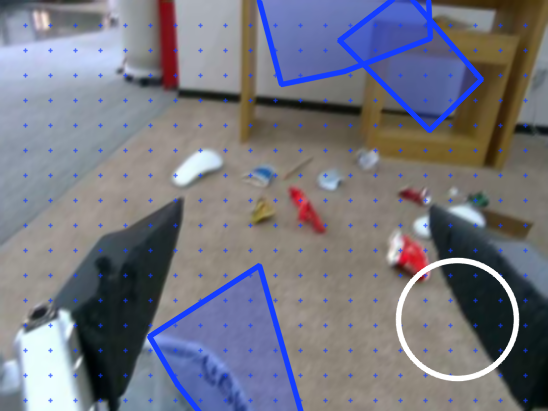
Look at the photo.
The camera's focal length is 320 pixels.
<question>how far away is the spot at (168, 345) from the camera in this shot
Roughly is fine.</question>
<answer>0.4m.</answer>
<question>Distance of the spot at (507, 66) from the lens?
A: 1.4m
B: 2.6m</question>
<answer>A</answer>
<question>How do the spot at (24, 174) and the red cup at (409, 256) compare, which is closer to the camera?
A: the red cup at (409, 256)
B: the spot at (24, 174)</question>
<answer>A</answer>
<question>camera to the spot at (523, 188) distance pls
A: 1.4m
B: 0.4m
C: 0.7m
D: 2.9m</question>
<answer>A</answer>
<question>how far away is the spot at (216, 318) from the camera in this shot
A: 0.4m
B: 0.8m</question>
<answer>B</answer>
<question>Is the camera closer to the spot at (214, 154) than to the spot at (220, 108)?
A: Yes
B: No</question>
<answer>A</answer>
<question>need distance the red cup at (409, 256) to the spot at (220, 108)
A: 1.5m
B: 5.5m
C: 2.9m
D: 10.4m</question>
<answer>A</answer>
